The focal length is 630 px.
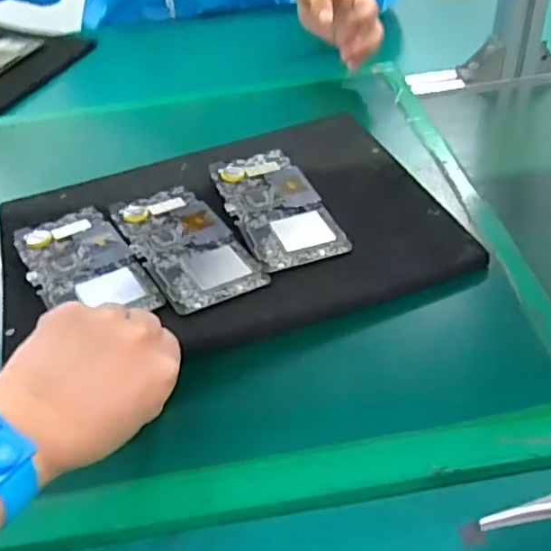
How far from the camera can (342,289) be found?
0.455 meters

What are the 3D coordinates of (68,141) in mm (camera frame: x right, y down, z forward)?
(-245, -159, 749)

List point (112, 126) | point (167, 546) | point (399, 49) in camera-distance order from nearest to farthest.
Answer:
point (167, 546) → point (112, 126) → point (399, 49)

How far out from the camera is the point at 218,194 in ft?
1.764

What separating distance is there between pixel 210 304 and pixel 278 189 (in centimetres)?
14.1

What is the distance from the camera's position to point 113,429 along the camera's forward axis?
1.053ft

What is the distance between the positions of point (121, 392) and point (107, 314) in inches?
1.60

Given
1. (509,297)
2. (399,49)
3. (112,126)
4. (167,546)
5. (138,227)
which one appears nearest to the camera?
(167,546)

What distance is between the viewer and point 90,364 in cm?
31.7

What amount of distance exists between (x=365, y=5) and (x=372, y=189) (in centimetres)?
22.3

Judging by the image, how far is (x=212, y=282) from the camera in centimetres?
45.2

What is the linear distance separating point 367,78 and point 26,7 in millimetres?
703

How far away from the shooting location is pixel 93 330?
0.321m

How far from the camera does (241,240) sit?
487 mm

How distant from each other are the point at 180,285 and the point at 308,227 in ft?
0.367

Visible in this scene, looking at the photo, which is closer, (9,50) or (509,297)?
(509,297)

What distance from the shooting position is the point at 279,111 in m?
0.730

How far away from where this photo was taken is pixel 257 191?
1.747 ft

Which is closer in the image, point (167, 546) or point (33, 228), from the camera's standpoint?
point (167, 546)

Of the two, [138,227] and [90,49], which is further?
[90,49]

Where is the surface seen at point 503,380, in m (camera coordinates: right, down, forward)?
(0.145, 0.067, 0.403)

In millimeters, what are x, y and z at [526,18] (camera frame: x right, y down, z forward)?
(264, -270, 663)

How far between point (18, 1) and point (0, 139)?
1.553 ft
